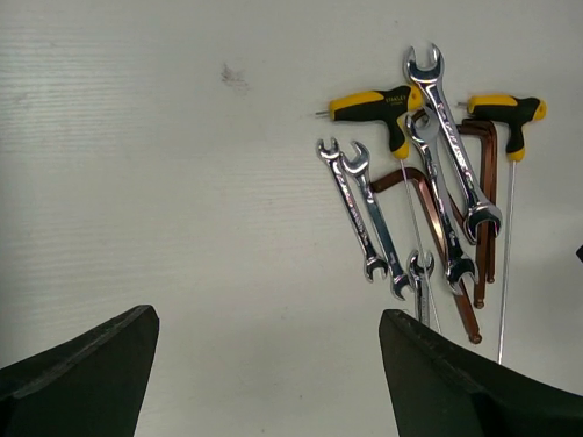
Looking down the gripper's axis, the fingertips are behind the yellow-and-black screwdriver at (497, 107) by 0.257 m.
Measured at the fingertips, my distance to the thin metal rod at (511, 193) is 0.339 m.
The horizontal offset in the image from the tool tip to the yellow-and-black screwdriver at (497, 107) is 0.180 m right.
